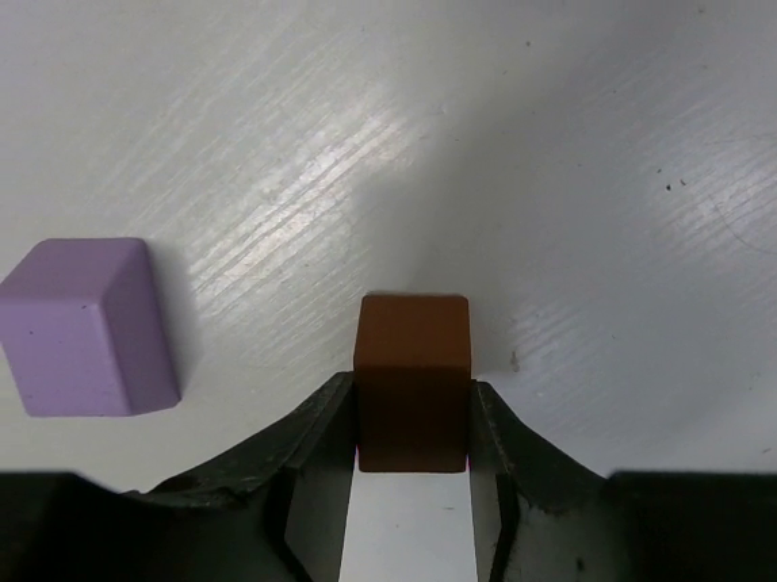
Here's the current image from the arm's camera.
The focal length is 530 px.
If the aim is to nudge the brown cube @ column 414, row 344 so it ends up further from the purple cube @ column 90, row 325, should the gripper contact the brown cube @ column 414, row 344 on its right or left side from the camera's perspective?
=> Left.
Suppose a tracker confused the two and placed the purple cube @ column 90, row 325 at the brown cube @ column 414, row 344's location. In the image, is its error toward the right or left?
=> Right.
